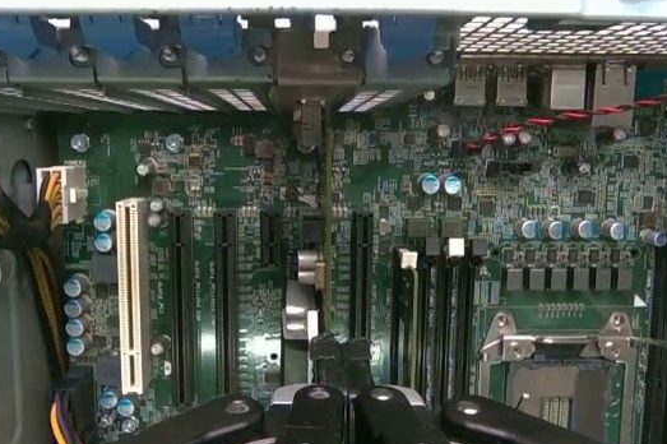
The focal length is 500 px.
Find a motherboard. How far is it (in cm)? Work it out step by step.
Pixel: (473, 243)
Edges: (65, 259), (653, 272)
Span in the image = √((653 - 65)² + (272 - 259)²) = 588 px
True span ≈ 27.4 cm
Depth = focal length × true span / span in the image = 500 × 27.4 / 588 = 23.3 cm
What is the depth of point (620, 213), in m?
0.233
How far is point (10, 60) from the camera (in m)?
0.113
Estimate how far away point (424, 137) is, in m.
0.227
